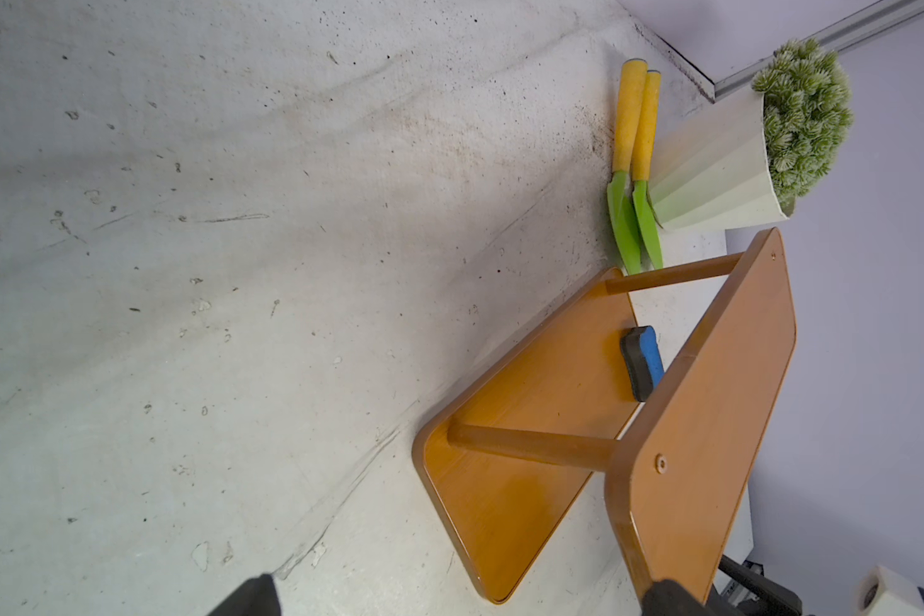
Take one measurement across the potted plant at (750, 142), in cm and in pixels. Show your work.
Real size ≈ 12.5 cm
Endpoints: (718, 100), (795, 201)
Apparent size = √((795 - 718)² + (201 - 100)²) = 127 px
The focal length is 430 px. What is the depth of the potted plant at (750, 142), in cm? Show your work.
Distance from the camera = focal length · real size / apparent size = 430 · 12.5 / 127 = 42.3 cm
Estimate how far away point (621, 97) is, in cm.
44.3
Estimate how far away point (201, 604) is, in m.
0.192
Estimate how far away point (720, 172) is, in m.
0.434
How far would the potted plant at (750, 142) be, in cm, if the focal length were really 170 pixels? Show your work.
Distance from the camera = focal length · real size / apparent size = 170 · 12.5 / 127 = 16.7 cm
